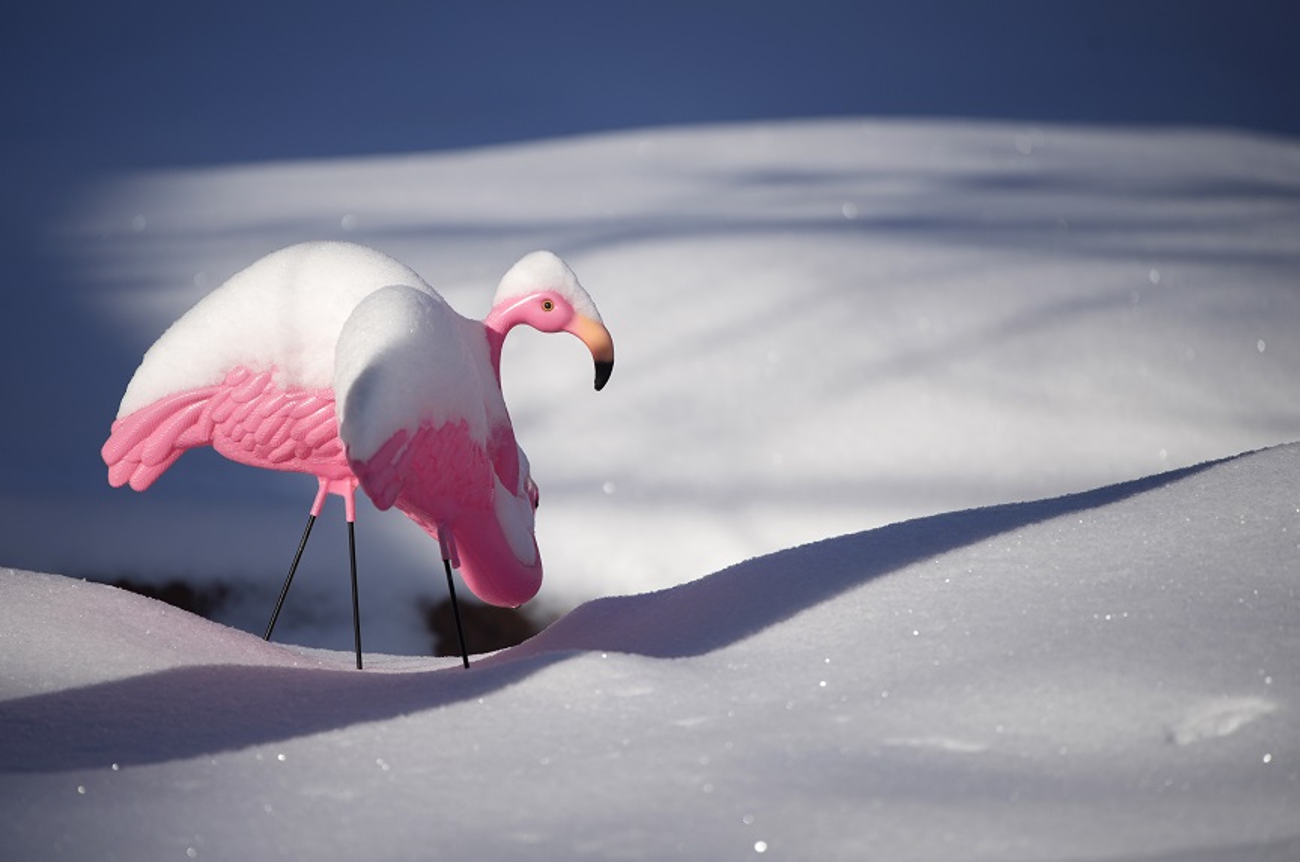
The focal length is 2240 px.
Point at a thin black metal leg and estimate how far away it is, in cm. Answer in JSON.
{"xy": [354, 593], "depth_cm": 230.8}
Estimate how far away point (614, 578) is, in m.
2.880
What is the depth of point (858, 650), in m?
1.964
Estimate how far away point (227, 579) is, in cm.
286.7
